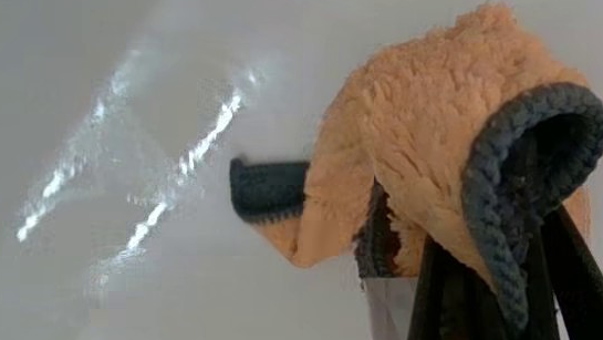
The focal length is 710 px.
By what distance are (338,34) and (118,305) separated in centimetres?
15.4

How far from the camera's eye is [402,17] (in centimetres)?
29.0

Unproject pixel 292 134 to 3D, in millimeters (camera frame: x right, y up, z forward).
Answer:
(-3, 14, 306)

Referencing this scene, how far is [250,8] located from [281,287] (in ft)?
0.39

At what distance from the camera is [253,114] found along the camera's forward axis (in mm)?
308

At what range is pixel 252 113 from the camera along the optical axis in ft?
1.01

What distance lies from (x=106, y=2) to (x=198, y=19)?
0.04 m

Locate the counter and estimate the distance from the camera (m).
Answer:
(68, 218), 0.329 m

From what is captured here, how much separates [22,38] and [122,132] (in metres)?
0.05

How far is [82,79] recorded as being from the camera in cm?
31.7

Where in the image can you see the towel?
(434, 131)

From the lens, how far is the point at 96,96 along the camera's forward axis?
317mm

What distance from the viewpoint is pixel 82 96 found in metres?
0.32

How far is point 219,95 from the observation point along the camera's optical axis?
0.31m

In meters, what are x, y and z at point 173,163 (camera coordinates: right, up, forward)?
(-0.053, 0.002, 0.317)

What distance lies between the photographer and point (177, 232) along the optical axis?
32.2 cm
